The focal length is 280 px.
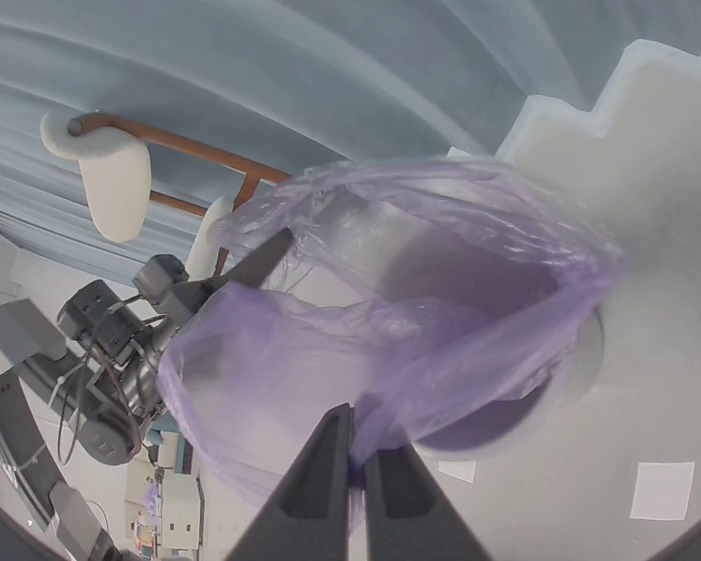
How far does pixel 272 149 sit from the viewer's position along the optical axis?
569 mm

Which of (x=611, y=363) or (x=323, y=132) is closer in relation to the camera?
(x=611, y=363)

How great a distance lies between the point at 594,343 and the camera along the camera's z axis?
28.5cm

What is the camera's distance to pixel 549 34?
0.728ft

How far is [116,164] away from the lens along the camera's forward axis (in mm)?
470

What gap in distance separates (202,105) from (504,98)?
57.0 centimetres

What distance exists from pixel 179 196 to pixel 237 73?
17.49 inches

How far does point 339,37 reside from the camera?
11.44 inches

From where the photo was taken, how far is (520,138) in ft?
1.432

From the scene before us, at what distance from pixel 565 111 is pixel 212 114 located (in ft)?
2.176

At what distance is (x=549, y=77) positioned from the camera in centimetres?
31.5

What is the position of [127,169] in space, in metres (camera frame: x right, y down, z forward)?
(-0.485, -0.231, 0.492)

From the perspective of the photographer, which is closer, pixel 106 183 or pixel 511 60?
pixel 511 60

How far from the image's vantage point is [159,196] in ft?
2.106

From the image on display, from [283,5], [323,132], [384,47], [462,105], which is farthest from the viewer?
[323,132]

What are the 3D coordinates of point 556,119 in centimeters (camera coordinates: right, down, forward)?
(35.4, -27.2, 37.3)

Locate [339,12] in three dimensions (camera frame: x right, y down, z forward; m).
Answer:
(-0.017, -0.333, 0.268)

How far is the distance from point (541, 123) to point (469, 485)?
0.623m

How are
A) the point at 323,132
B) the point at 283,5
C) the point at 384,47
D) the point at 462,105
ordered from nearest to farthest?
the point at 283,5
the point at 384,47
the point at 462,105
the point at 323,132

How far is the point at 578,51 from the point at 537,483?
0.574 metres

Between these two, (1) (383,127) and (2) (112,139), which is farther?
(1) (383,127)

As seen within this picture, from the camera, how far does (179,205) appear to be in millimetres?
669

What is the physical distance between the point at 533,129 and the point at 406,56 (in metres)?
0.272
